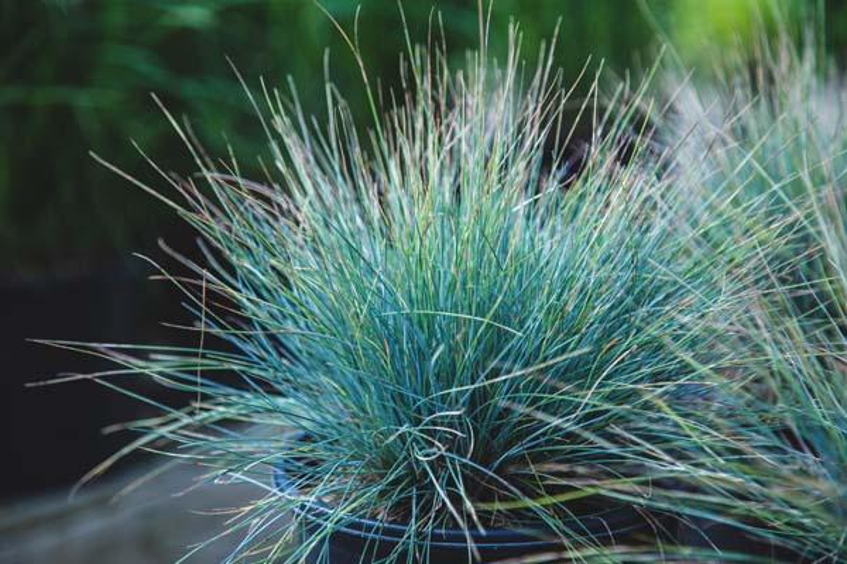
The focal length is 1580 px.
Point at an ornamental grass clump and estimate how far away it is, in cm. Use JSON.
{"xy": [438, 312], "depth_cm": 70.3}
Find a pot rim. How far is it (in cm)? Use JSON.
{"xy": [459, 535], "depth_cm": 70.0}
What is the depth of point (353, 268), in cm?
74.8
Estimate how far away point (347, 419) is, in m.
0.752
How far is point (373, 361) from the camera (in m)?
0.745
